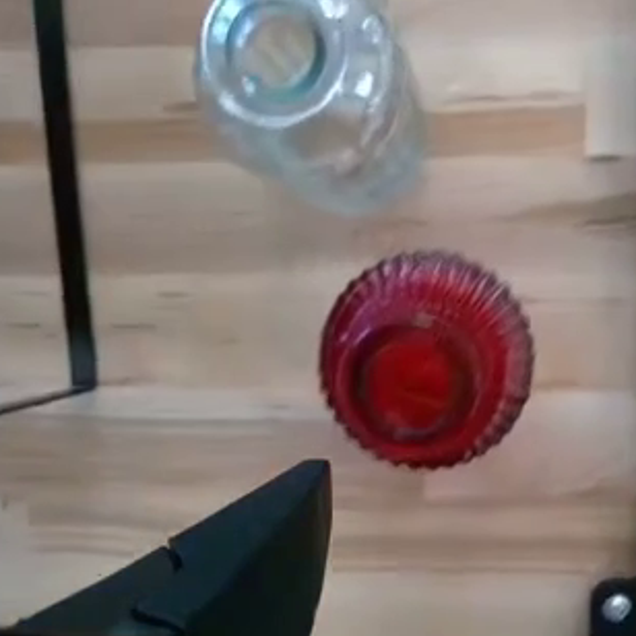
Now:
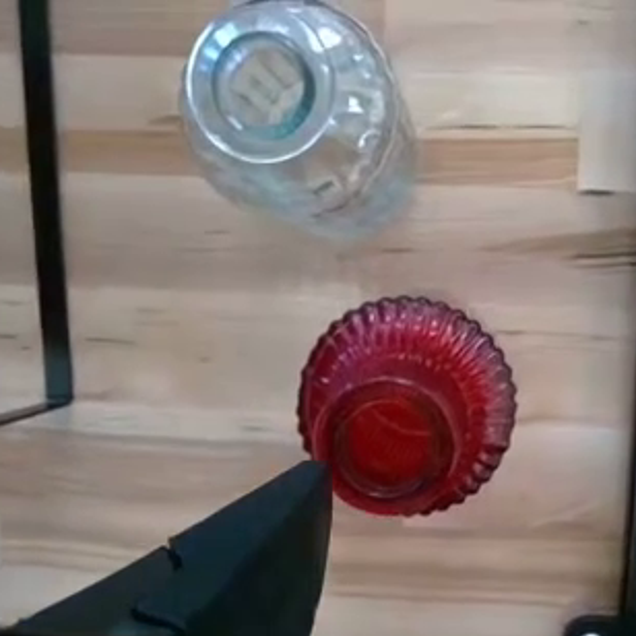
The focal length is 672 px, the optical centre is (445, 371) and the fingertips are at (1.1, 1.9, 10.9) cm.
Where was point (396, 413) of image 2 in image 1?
[416, 356]
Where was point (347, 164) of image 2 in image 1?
[360, 125]
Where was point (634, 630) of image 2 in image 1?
out of view
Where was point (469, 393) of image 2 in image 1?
[488, 341]
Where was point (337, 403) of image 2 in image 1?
[357, 347]
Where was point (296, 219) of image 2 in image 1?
[311, 187]
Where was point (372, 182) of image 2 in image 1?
[385, 146]
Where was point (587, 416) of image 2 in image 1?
[604, 379]
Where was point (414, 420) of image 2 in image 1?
[434, 363]
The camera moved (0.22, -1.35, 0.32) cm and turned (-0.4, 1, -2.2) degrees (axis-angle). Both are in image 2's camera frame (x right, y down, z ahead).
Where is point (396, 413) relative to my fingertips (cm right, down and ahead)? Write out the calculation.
In image 1: (416, 356)
Lens distortion: small
Without the rotation = (416, 356) rotated by (0.4, -1, 2.2) degrees = (405, 350)
Disparity in y = 350 - 413 = -63 px
Pixels from centre = 350 - 371 = -21 px
Depth = (focal length × move down - pixels from centre × move ahead) / disparity = (672 × (-1.35) - (-21) × 0.32) / (-63) = (-907.2 - (-6.72)) / (-63) = -900.48 / (-63) = 14.3 cm
Right of the camera = (x - centre x) × depth / focal length = (396 - 445) × 14.3 / 672 = -1.0 cm
Down from the camera = (y - centre y) × depth / focal length = (413 - 371) × 14.3 / 672 = 0.9 cm
From the fingertips = (right, down, depth) - fingertips = (-1.0, 0.9, 14.3) - (1.1, 1.9, 10.9) = (-2.1, -1.0, 3.4) cm
Between the fingers? no
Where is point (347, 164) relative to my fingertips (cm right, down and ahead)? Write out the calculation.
In image 1: (360, 125)
Lens distortion: small
Without the rotation = (360, 125) rotated by (0.4, -1, 2.2) degrees = (357, 116)
Disparity in y = 116 - 164 = -48 px
Pixels from centre = 116 - 371 = -255 px
Depth = (focal length × move down - pixels from centre × move ahead) / disparity = (672 × (-1.35) - (-255) × 0.32) / (-48) = (-907.2 - (-81.6)) / (-48) = -825.6 / (-48) = 17.2 cm
Right of the camera = (x - centre x) × depth / focal length = (347 - 445) × 17.2 / 672 = -2.5 cm
Down from the camera = (y - centre y) × depth / focal length = (164 - 371) × 17.2 / 672 = -5.3 cm
From the fingertips = (right, down, depth) - fingertips = (-2.5, -5.3, 17.2) - (1.1, 1.9, 10.9) = (-3.6, -7.2, 6.3) cm
Between the fingers? no
